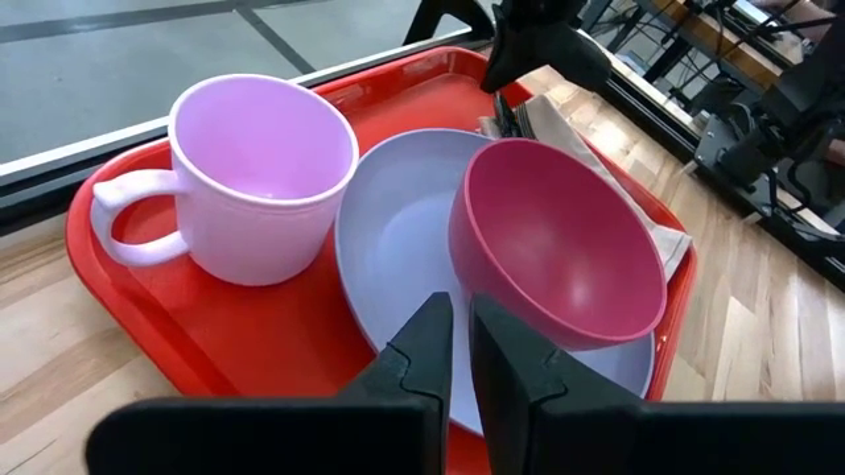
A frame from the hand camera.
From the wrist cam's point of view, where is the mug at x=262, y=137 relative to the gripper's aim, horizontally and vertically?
11 cm to the left; 3 cm up
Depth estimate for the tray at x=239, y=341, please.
Roughly 24 cm
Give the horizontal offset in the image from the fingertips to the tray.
11 cm to the left
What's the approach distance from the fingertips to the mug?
Roughly 16 cm
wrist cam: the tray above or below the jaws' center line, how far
8 cm down
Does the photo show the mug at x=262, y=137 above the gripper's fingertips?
Yes
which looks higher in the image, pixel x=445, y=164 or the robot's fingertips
Pixel x=445, y=164
